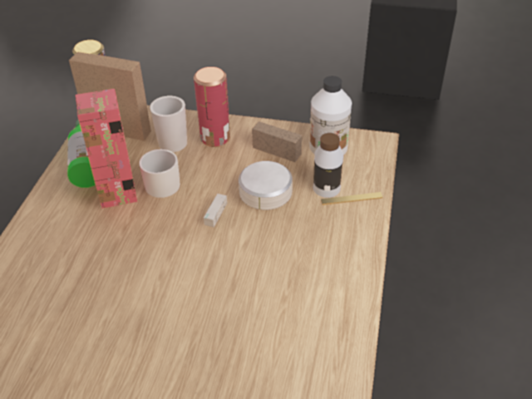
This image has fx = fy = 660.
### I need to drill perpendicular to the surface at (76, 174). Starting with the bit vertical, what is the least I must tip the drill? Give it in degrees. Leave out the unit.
90

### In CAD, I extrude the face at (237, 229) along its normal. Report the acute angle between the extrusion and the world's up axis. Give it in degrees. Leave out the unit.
0

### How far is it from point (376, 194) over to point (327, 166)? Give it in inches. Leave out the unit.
4

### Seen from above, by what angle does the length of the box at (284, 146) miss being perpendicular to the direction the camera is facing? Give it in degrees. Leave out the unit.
29

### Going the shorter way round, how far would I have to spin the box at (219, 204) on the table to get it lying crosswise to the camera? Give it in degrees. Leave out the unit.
71

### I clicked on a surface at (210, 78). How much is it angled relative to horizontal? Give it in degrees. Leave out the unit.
2

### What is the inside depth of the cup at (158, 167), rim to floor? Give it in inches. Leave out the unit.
2

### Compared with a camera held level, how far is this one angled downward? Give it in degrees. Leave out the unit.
44

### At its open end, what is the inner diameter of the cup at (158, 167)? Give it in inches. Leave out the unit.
2

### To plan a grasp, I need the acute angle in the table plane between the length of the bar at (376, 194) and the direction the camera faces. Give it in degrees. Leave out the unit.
82

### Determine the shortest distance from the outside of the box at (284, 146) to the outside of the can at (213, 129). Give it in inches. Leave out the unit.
2

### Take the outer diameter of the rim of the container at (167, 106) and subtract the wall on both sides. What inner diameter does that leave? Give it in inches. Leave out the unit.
2

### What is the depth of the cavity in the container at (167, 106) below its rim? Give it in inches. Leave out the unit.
3

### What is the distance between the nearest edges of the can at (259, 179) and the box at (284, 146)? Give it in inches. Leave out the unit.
2

